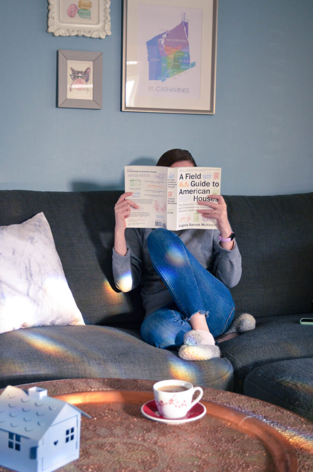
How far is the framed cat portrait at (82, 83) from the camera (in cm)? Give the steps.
Endpoints: (79, 51), (79, 108)
True size ~ 26.5 cm
Size in pixels = 108 - 51 = 57 px
Focal length ~ 490 px
Distance = focal length * true size / size in pixels = 490 * 26.5 / 57 = 227.8 cm
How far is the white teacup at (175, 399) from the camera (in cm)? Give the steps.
Endpoints: (153, 393), (203, 393)
True size ~ 8.9 cm
Size in pixels = 203 - 153 = 50 px
Distance = focal length * true size / size in pixels = 490 * 8.9 / 50 = 87.2 cm
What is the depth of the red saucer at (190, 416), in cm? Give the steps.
Endpoints: (140, 411), (205, 414)
True size ~ 11.9 cm
Size in pixels = sqrt((205 - 140)**2 + (414 - 411)**2) = 65 px
Distance = focal length * true size / size in pixels = 490 * 11.9 / 65 = 89.7 cm
